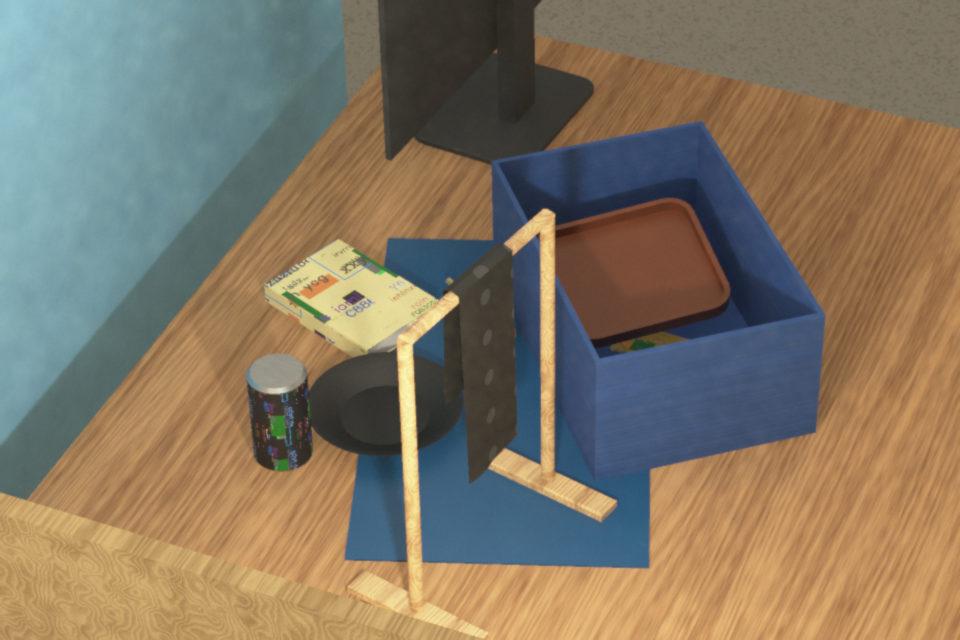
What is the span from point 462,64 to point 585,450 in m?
0.601

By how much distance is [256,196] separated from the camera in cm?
360.1

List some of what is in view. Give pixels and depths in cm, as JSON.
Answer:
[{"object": "plate", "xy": [371, 404], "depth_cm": 300.2}, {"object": "can", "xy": [280, 412], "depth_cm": 286.7}]

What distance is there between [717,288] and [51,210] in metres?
0.774

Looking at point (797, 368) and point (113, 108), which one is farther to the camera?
point (113, 108)

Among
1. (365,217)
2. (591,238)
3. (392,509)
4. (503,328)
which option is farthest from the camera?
(365,217)

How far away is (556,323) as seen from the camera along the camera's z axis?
292.9 cm

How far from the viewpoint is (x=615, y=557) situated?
281.2 cm

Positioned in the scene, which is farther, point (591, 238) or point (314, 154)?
point (314, 154)

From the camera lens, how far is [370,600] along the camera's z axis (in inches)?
108.65

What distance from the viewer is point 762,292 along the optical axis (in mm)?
3023

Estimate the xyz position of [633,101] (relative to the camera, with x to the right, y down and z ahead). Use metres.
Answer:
(0.201, -0.285, 3.466)

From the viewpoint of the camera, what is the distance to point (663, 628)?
2.734 meters

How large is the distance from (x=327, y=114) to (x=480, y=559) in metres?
1.115

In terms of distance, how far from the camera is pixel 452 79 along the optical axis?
10.709 feet

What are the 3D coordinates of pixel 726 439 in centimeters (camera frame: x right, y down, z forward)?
(27.2, 13.2, 292.3)

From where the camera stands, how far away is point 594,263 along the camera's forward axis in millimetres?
3060

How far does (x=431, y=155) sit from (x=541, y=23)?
6.050ft
